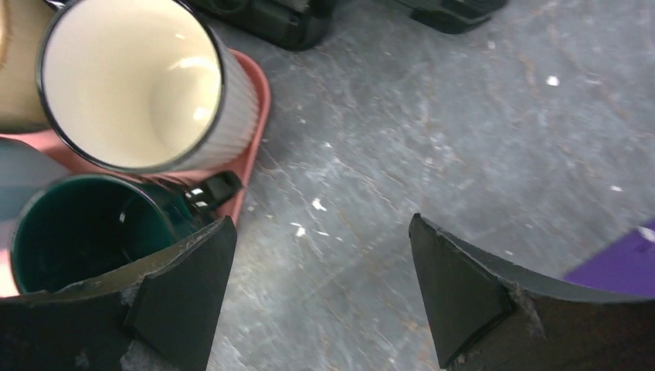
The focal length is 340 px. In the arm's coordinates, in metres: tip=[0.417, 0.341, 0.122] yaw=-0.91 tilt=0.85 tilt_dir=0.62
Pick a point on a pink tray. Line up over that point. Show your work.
Pink tray: at (44, 141)
Going straight down, the gripper lands at: (318, 202)
Offset right in the image: about -0.206 m
Offset up in the image: about 0.048 m
Image right, in the arm's axes = (cos(yaw), sin(yaw)) = (cos(-0.91), sin(-0.91)) = (0.614, -0.790)
Image up, in the arm's axes = (-sin(yaw), cos(yaw)) = (0.790, 0.614)
Move = offset right * image right + offset up * image up = -0.206 * (0.614, -0.790) + 0.048 * (0.790, 0.614) = (-0.089, 0.192) m
New position = tip + move = (0.417, 0.341) + (-0.089, 0.192) = (0.328, 0.533) m
Distance to move = sqrt((-0.089)^2 + 0.192^2) = 0.212 m
Already lined up (within 0.02 m)? 0.212 >= 0.02, so no
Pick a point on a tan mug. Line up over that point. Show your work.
Tan mug: at (148, 97)
Going straight down, the gripper lands at: (318, 202)
Offset right in the image: about -0.124 m
Offset up in the image: about 0.079 m
Image right, in the arm's axes = (cos(yaw), sin(yaw)) = (cos(-0.91), sin(-0.91)) = (0.614, -0.790)
Image up, in the arm's axes = (-sin(yaw), cos(yaw)) = (0.790, 0.614)
Move = offset right * image right + offset up * image up = -0.124 * (0.614, -0.790) + 0.079 * (0.790, 0.614) = (-0.014, 0.146) m
New position = tip + move = (0.417, 0.341) + (-0.014, 0.146) = (0.403, 0.487) m
Distance to move = sqrt((-0.014)^2 + 0.146^2) = 0.147 m
Already lined up (within 0.02 m)? 0.147 >= 0.02, so no
